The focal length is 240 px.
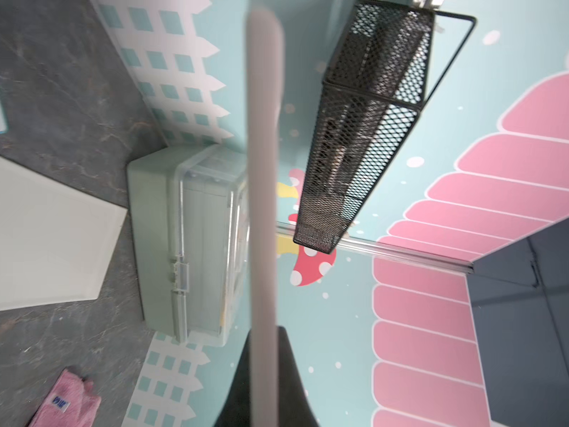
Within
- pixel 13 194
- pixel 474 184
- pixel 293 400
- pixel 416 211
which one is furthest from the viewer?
pixel 416 211

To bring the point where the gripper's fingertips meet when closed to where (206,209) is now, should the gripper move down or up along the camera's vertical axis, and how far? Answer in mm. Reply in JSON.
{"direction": "up", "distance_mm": 53}

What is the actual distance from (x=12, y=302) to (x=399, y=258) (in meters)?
0.767

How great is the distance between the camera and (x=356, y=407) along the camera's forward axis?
58.9cm

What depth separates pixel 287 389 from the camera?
2.52 inches

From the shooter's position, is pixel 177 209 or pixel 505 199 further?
pixel 505 199

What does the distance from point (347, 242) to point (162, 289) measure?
50.3 centimetres

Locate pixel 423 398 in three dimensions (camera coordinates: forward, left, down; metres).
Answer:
(0.601, -0.324, 0.408)

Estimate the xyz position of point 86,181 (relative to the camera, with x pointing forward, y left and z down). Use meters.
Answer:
(0.218, 0.195, -0.030)

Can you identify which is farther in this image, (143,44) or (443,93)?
(443,93)

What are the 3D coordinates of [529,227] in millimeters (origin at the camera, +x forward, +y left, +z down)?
(540, -503, 26)

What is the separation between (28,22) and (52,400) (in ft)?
1.402

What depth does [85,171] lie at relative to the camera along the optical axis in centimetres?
21.3

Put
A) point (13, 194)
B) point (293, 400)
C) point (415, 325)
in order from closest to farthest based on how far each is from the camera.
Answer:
point (293, 400), point (13, 194), point (415, 325)

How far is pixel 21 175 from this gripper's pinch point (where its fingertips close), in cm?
22.8

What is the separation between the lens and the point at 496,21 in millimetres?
279

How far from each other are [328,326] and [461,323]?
13.42 inches

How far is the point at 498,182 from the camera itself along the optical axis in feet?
1.510

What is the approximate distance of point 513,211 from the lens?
1.676 feet

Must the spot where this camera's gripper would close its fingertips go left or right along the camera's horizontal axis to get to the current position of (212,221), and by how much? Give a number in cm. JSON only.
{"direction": "left", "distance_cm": 8.7}

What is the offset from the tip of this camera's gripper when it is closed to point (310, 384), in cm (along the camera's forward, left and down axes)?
(50.3, -7.0, 34.1)

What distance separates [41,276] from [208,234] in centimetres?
17.5

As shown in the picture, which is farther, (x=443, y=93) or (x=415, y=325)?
(x=415, y=325)

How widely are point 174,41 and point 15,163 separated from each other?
0.700 ft

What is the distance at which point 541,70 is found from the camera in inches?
12.31

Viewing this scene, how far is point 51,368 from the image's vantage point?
286 mm

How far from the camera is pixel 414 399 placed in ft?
1.970
